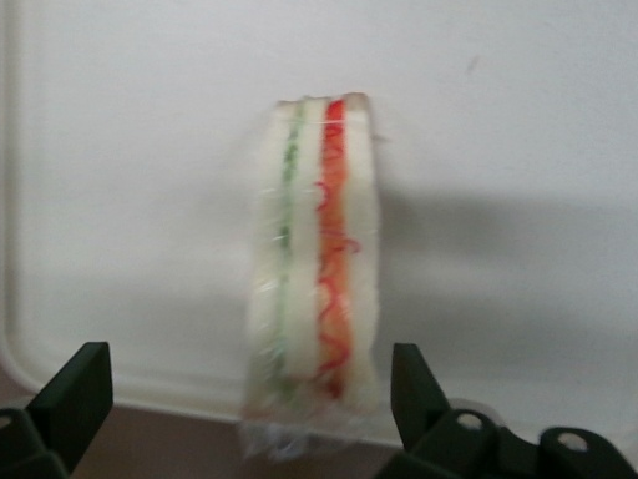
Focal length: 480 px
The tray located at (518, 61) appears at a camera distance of 24 cm.
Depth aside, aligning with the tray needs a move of 12 cm to the right and 10 cm up.
